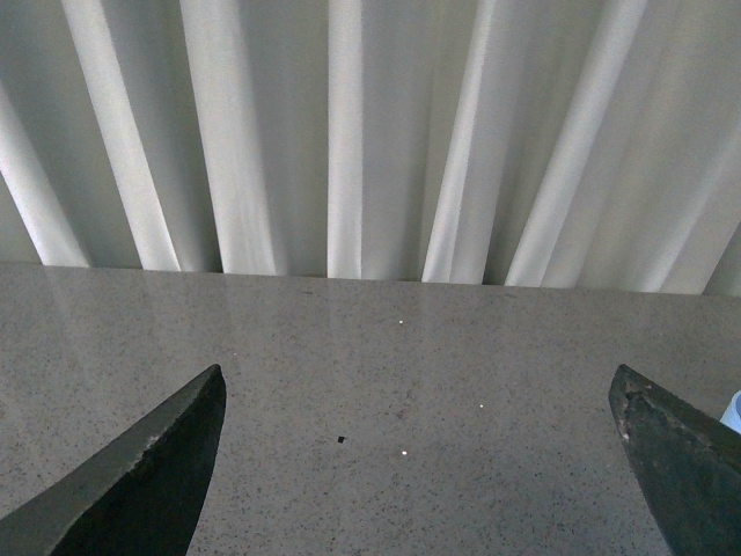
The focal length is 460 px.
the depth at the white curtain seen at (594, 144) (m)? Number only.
0.534
